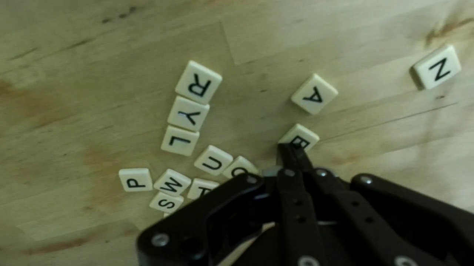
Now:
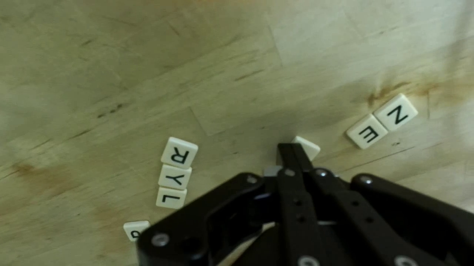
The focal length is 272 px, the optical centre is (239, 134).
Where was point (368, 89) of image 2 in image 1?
[430, 22]
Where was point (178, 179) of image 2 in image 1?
[192, 117]
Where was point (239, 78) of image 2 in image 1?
out of view
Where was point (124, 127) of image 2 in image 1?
[135, 40]
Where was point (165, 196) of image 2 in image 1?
[173, 138]
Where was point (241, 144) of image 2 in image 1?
[272, 80]
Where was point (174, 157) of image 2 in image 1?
[192, 87]
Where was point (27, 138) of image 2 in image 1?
[7, 42]
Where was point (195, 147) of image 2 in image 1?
[219, 76]
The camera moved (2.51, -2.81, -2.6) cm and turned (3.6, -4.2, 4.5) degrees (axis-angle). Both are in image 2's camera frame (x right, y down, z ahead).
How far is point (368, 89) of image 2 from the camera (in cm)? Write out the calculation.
Same point in image 1: (430, 22)
Lens distortion: small
With the camera's turn undone = (430, 22) rotated by (-3.6, 4.2, -4.5) degrees = (447, 20)
Disparity in x = 447 - 368 = 79 px
Pixels from centre = 447 - 239 = 208 px
Depth = (focal length * move right - pixels from centre * move ahead) / disparity = (272 * 2.51 - 208 * (-2.6)) / 79 = (682.72 - (-540.8)) / 79 = 1223.52 / 79 = 15.5 cm
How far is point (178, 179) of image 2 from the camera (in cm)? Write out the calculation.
Same point in image 1: (192, 117)
Lens distortion: small
With the camera's turn undone = (192, 117) rotated by (-3.6, 4.2, -4.5) degrees = (212, 137)
Disparity in y = 137 - 179 = -42 px
Pixels from centre = 137 - 134 = 3 px
Depth = (focal length * move down - pixels from centre * move ahead) / disparity = (272 * (-2.81) - 3 * (-2.6)) / (-42) = (-764.32 - (-7.8)) / (-42) = -756.52 / (-42) = 18.0 cm
